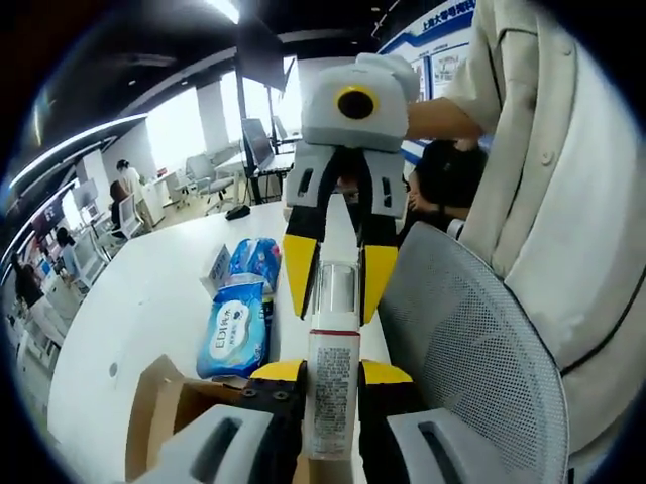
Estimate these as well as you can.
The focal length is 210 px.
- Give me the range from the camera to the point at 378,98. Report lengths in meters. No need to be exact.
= 0.10
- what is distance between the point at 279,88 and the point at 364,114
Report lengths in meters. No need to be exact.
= 1.21
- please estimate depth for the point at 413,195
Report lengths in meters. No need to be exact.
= 0.93
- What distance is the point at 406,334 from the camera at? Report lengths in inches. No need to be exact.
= 12
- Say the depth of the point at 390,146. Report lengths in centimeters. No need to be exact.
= 14
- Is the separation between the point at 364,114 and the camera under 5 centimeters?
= no
